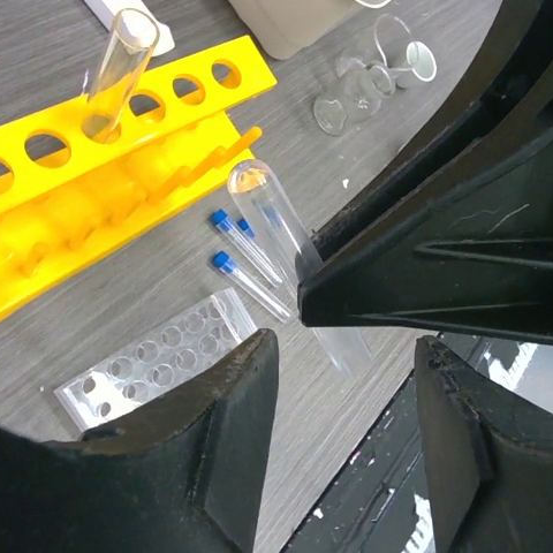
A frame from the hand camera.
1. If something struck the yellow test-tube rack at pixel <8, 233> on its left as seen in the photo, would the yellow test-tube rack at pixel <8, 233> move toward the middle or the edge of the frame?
the middle
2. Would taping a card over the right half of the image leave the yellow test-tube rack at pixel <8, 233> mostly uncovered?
yes
